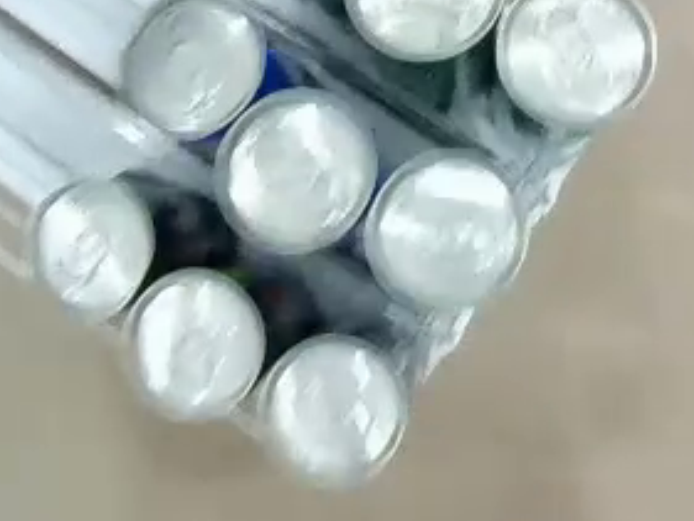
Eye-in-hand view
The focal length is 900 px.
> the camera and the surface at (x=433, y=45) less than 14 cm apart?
nope
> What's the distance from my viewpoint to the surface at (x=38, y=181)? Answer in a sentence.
From the lens, the surface at (x=38, y=181) is about 44.8 cm away.
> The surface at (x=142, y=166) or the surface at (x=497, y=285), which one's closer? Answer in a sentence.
Of the surface at (x=497, y=285) and the surface at (x=142, y=166), nearest the camera position is the surface at (x=497, y=285).
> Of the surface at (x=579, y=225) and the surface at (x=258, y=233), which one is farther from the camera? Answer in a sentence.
Of the surface at (x=258, y=233) and the surface at (x=579, y=225), the one with the larger depth is the surface at (x=579, y=225).
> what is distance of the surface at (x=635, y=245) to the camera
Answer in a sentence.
From the lens, the surface at (x=635, y=245) is about 41.4 cm away.
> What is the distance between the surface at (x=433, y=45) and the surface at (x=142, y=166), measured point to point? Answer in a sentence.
The straight-line distance between the surface at (x=433, y=45) and the surface at (x=142, y=166) is 20.7 cm.
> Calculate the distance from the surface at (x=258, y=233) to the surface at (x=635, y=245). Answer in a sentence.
The direct distance between the surface at (x=258, y=233) and the surface at (x=635, y=245) works out to 20.7 cm.
